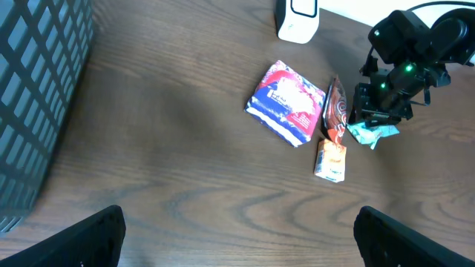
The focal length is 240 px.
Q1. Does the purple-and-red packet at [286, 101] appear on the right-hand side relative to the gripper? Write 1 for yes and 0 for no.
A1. 1

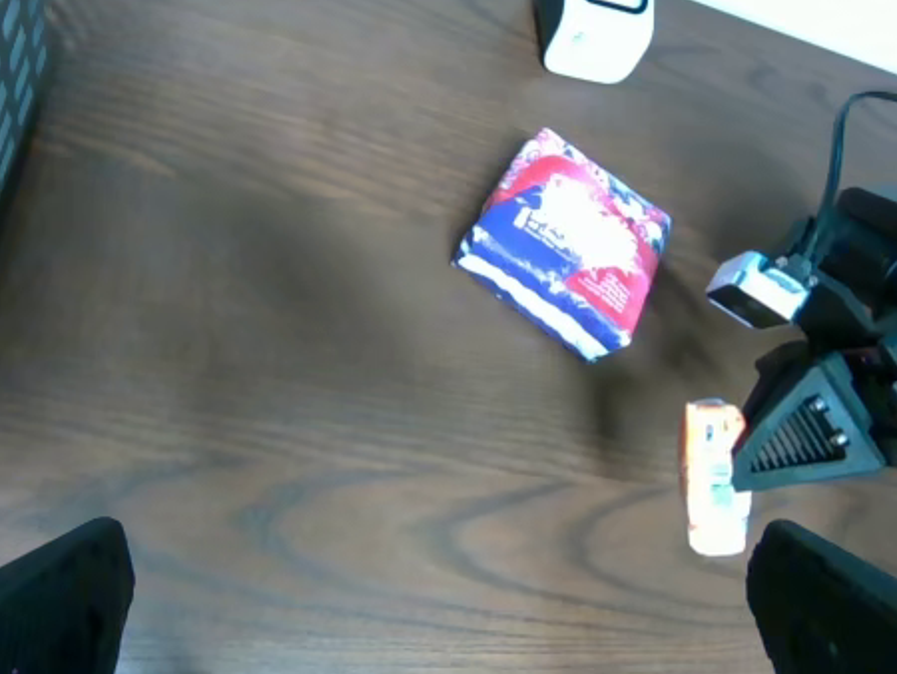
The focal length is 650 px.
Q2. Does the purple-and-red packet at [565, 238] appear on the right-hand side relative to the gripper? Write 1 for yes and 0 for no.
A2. 1

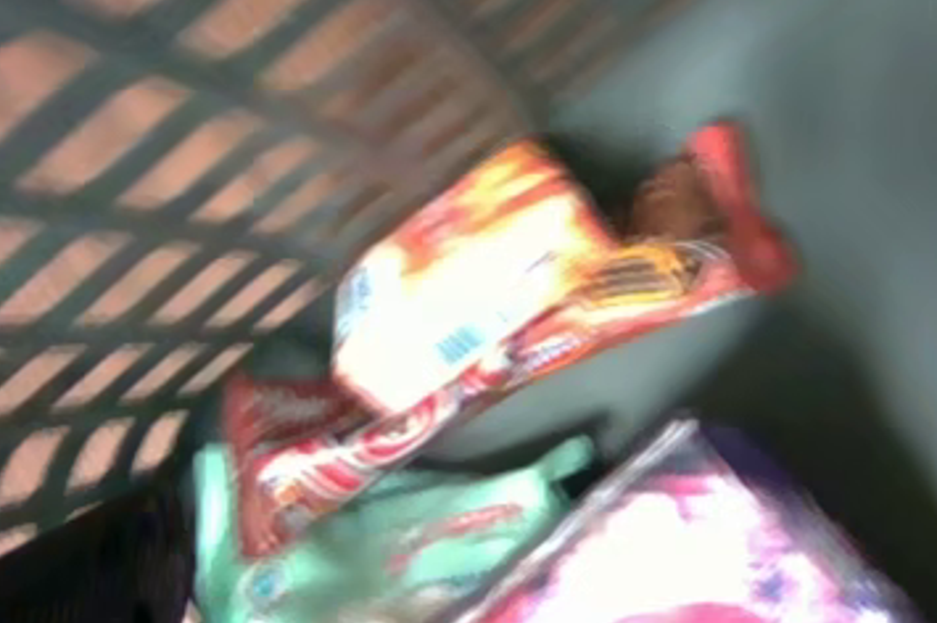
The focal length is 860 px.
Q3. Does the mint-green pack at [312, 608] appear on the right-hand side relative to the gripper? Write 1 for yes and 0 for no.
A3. 0

